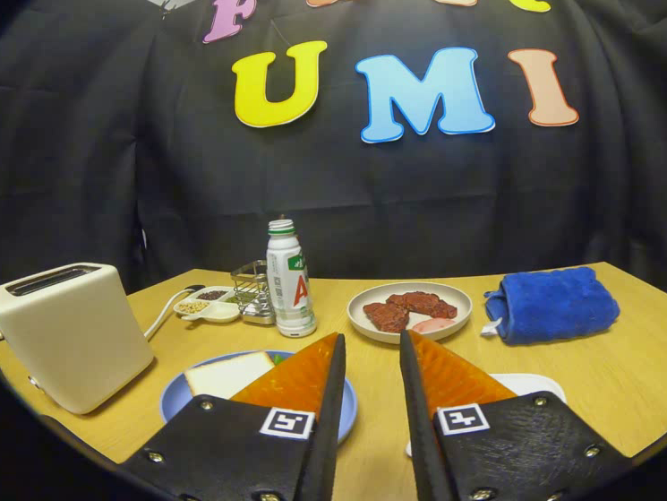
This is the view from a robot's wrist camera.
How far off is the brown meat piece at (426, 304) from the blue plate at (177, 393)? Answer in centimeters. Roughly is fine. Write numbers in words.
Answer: forty centimetres
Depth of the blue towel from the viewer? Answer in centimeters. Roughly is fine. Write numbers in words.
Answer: thirty-two centimetres
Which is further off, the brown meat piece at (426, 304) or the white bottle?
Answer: the brown meat piece
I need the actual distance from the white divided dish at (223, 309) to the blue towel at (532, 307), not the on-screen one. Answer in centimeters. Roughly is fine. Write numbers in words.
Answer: fifty-two centimetres
